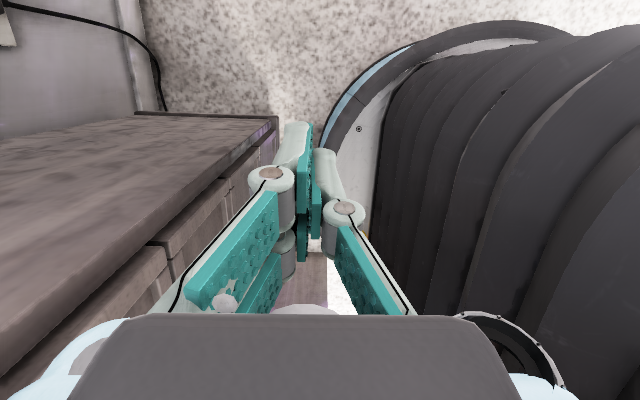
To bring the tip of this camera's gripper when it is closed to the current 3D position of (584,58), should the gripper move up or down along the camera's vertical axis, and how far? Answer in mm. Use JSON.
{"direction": "up", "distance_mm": 60}

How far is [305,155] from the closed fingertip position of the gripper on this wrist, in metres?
0.030

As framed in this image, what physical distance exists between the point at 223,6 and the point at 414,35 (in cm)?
38.6

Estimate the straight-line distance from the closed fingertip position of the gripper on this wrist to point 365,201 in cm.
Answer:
32.9

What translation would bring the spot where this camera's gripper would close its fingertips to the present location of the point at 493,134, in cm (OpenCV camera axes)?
(10.1, -2.7, 2.4)

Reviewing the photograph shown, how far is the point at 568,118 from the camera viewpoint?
0.373ft

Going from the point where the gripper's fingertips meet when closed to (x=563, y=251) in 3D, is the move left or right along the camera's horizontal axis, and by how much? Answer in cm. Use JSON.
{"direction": "right", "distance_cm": 9.2}

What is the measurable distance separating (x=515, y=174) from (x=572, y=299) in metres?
0.055

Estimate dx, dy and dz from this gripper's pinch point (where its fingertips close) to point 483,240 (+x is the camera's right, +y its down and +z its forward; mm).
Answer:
(90, 31, 14)

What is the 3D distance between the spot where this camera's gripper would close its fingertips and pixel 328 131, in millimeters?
351

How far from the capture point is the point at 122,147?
0.916 ft

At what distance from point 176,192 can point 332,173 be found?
0.370ft

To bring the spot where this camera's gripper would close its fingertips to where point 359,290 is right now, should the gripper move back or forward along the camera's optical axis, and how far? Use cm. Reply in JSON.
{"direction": "back", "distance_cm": 5.2}

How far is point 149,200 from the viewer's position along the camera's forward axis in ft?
0.540

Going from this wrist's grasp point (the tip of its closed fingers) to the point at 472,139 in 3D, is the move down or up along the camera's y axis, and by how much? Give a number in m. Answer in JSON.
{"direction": "up", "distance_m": 0.026}

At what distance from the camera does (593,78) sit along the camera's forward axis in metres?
0.112

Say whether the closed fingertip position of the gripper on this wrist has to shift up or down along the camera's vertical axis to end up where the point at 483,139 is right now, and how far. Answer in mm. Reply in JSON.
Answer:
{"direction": "up", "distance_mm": 25}

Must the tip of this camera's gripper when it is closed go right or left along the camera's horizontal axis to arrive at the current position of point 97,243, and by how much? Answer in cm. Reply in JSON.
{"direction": "left", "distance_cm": 9.2}

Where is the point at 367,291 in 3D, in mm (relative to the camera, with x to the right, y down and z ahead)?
(13, 25, 75)

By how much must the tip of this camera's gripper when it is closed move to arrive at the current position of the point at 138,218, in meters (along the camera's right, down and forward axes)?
(-0.088, 0.019, 0.011)
